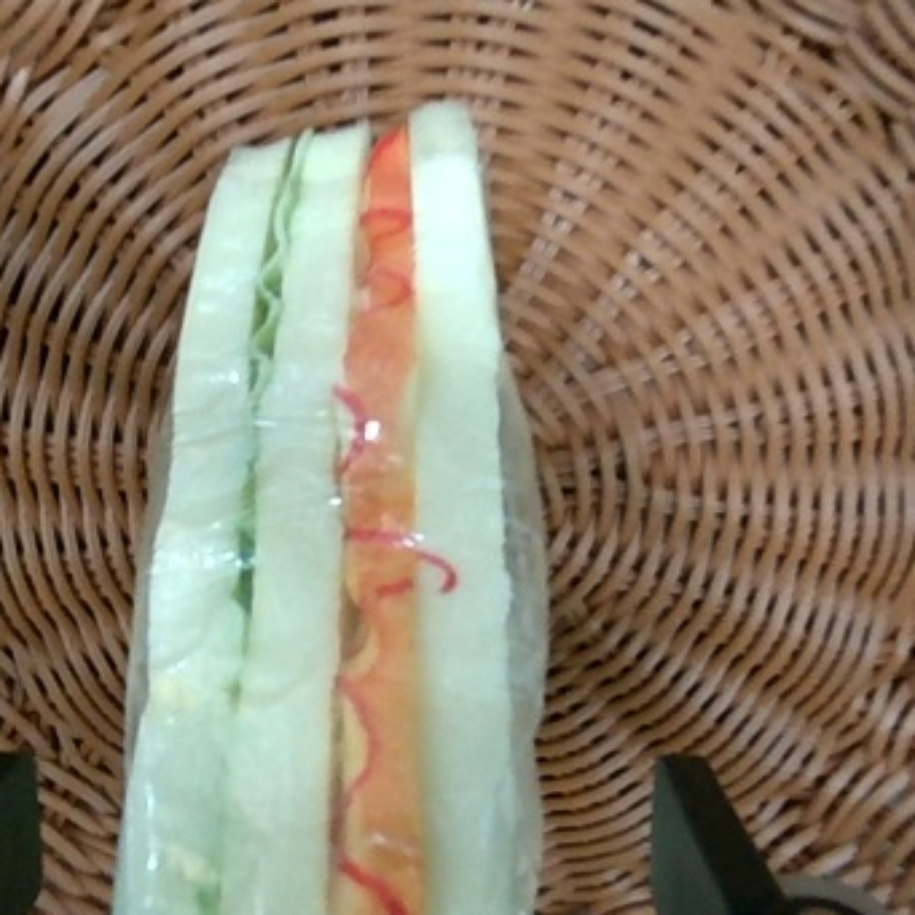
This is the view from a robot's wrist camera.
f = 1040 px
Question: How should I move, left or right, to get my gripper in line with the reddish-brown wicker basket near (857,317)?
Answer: Right

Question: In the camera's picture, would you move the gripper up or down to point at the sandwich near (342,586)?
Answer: Up

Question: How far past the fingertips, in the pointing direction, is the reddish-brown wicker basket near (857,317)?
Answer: Roughly 5.2cm

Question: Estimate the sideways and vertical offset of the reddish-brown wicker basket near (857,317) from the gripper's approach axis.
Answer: 9.6cm to the right / 6.8cm up

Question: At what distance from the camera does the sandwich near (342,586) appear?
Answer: Roughly 13.6cm

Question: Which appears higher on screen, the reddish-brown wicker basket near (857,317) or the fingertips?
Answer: The reddish-brown wicker basket near (857,317)

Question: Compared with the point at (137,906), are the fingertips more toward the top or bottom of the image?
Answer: Top

